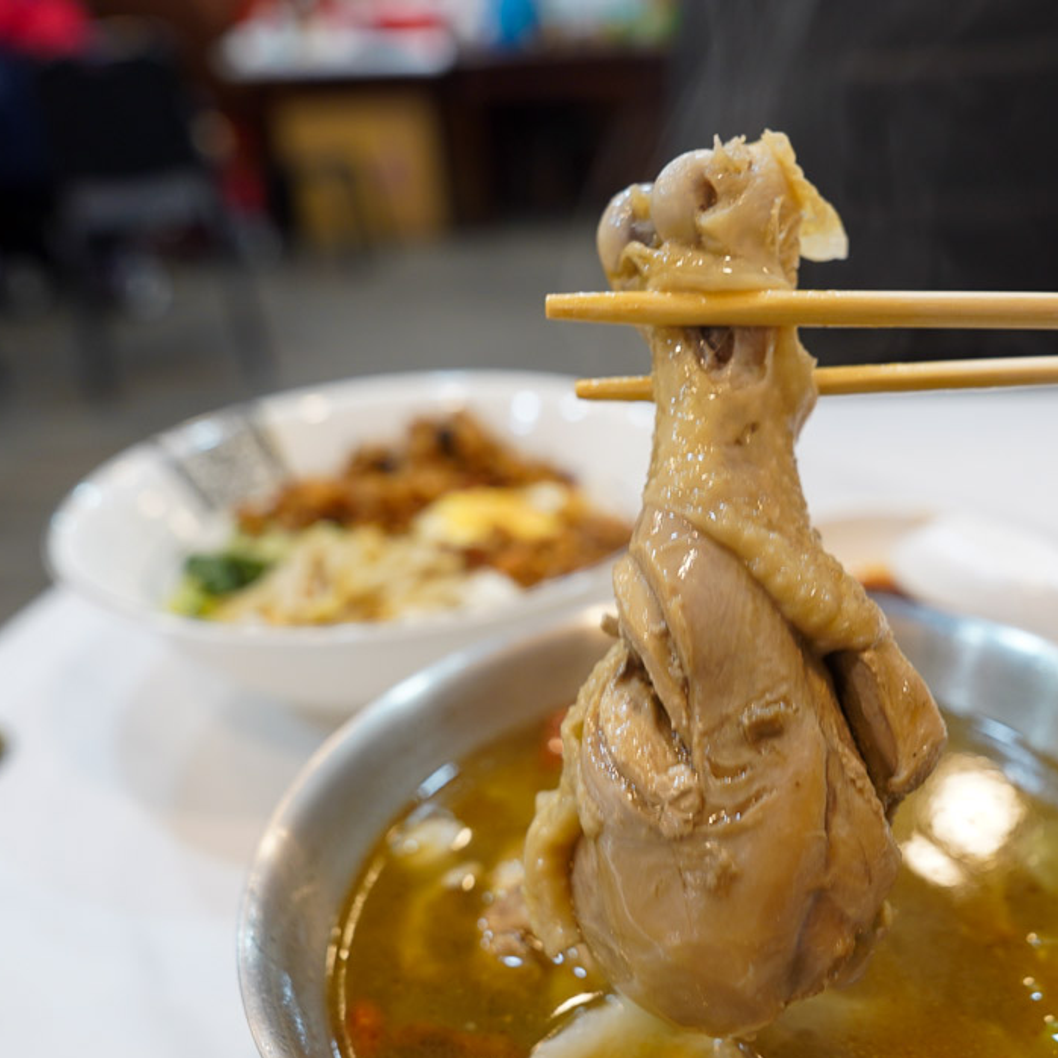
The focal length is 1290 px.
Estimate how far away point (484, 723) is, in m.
0.27
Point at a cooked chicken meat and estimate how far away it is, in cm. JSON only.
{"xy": [726, 654], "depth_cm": 18.1}
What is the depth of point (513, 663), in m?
0.27
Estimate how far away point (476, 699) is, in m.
0.26
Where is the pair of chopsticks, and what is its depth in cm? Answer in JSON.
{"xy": [954, 316], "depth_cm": 19.5}
